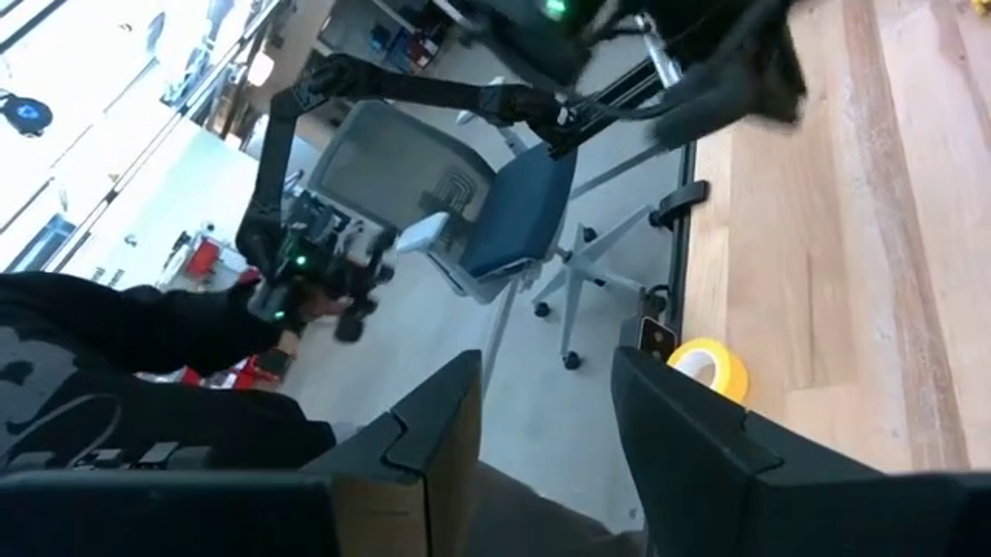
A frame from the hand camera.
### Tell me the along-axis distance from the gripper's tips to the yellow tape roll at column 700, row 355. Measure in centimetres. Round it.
26 centimetres

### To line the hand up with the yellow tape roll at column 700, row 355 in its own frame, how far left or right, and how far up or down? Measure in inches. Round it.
Right: 6 inches, down: 6 inches

